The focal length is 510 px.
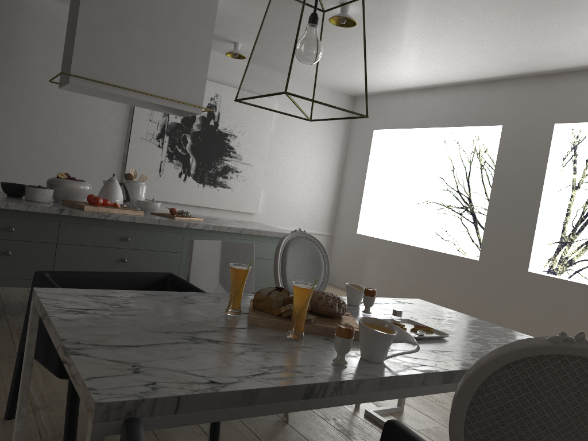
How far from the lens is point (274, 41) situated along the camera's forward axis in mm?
1508

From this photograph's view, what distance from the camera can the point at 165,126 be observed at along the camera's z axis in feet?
16.8

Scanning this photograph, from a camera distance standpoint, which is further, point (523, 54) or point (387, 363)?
point (523, 54)

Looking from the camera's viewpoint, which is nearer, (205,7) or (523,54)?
(205,7)

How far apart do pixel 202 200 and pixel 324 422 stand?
3.50m

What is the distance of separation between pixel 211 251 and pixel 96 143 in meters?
3.04

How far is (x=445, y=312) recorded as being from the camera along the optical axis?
233 centimetres

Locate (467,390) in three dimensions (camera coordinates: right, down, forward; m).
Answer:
(0.34, 0.33, 1.00)

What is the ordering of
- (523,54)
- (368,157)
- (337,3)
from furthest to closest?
(368,157) > (523,54) > (337,3)

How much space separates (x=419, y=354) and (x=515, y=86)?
3807 mm

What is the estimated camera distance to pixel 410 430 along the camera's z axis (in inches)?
40.5

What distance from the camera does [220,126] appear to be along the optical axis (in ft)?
17.9

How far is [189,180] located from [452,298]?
2911 millimetres

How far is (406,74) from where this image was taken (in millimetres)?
5043

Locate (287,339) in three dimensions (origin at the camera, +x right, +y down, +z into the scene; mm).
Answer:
(-17, 346, 1478)

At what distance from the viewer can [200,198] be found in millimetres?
5431

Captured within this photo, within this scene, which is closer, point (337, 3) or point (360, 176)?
point (337, 3)

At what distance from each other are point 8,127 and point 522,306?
4672 mm

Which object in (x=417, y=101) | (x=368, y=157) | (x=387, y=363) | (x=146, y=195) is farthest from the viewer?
(x=368, y=157)

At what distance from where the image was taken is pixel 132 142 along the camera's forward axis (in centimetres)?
497

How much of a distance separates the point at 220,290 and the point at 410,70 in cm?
341

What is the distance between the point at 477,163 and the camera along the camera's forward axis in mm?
5325

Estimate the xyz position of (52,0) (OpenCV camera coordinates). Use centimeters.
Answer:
(-212, -194, 448)
